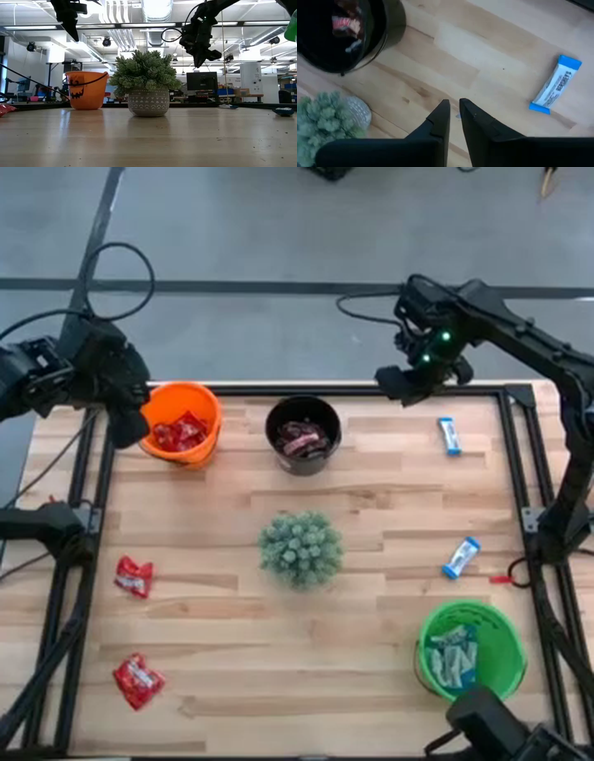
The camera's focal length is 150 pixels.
Which one's nearer, the black bucket @ (x=390, y=32) or the surface at (x=415, y=72)? black bucket @ (x=390, y=32)
Which one's nearer, the surface at (x=436, y=65) or the surface at (x=389, y=117)? surface at (x=436, y=65)
Depth reading at the surface at (x=320, y=108)? Answer in inches. 10.8
The surface at (x=342, y=116) closer than 20 in to the lens? True or false? True
Kindly provide the distance between the black bucket @ (x=390, y=32) and the surface at (x=415, y=72). Answer in inches. 4.2
How far back from the lens is the surface at (x=506, y=56)? Answer in inches. 9.6
At what distance from the camera does the surface at (x=417, y=15) appear? Answer in inches. 10.3
How far from the surface at (x=389, y=117) is the surface at (x=417, y=15)? Answer in inches. 9.5
